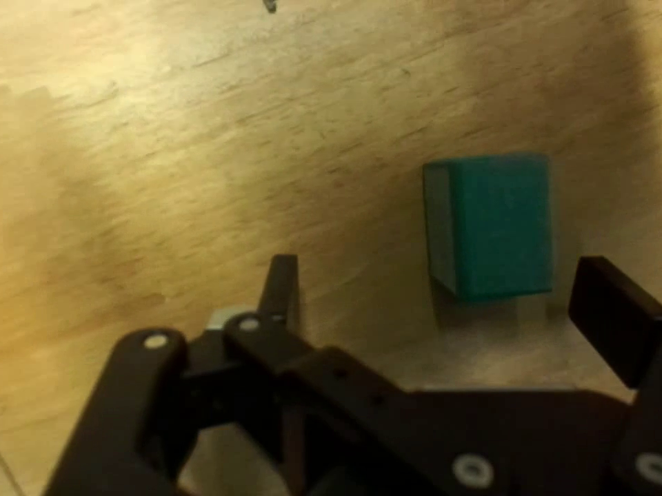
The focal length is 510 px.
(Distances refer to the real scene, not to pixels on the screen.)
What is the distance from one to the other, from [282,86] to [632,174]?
0.137 metres

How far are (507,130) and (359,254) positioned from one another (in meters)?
0.073

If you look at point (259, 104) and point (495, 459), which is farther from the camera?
point (259, 104)

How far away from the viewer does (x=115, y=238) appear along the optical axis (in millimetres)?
190

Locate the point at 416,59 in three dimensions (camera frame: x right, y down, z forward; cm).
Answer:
(3.2, -7.1, 18.9)

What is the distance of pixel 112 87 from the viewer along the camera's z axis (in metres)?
0.182

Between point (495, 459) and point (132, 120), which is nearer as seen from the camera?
point (495, 459)

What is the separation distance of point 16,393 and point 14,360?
0.013 metres

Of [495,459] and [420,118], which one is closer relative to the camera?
[495,459]

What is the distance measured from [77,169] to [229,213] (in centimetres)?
5.6

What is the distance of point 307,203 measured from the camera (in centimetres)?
19.1

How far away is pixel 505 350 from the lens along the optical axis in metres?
0.197

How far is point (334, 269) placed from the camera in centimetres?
19.2

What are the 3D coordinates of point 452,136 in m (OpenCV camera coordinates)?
(0.046, -0.042, 0.191)

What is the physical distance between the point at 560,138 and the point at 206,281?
144 millimetres

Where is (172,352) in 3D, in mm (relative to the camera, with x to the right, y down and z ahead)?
(-32, 21, 104)

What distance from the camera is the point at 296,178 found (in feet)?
0.627

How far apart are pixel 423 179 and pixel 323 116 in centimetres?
4.4

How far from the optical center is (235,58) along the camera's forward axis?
0.184 m

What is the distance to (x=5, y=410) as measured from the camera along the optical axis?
19.5 cm

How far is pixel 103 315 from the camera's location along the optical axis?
193 mm
